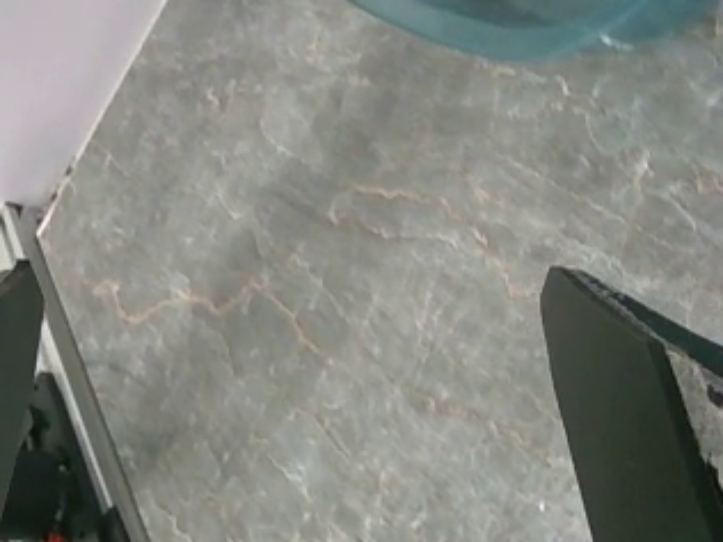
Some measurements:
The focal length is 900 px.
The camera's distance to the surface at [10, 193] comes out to 84.5 cm.
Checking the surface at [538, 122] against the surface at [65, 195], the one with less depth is the surface at [538, 122].
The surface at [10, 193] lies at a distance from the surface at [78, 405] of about 27.8 cm.
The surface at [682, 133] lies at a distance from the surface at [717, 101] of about 1.9 cm.
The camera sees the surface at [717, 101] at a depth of 37.0 cm.
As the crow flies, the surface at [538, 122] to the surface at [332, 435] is 19.6 cm.
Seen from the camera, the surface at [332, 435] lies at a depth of 48.8 cm.
